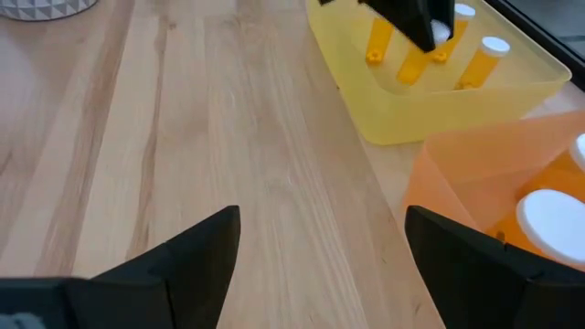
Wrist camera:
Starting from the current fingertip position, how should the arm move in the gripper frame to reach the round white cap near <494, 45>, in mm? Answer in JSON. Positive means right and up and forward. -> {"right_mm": 184, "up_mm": 66, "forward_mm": 212}
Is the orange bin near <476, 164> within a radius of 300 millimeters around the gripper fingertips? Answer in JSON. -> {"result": true}
